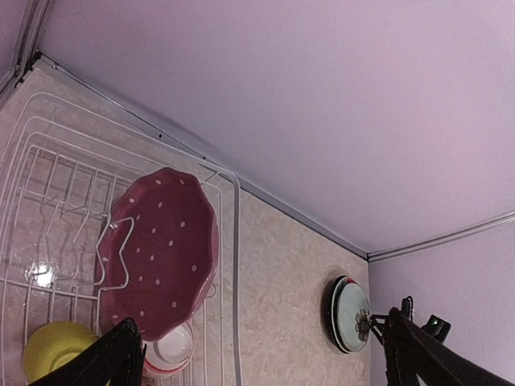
Question: If the image is split into two equal columns numbered 0 and 1 from the left, which holds the dish rack at (70, 160), column 1 or column 0?
Answer: Column 0

Question: Turn this picture through a half turn: is the red plate at (170, 251) then on the right or left of it?
Answer: Right

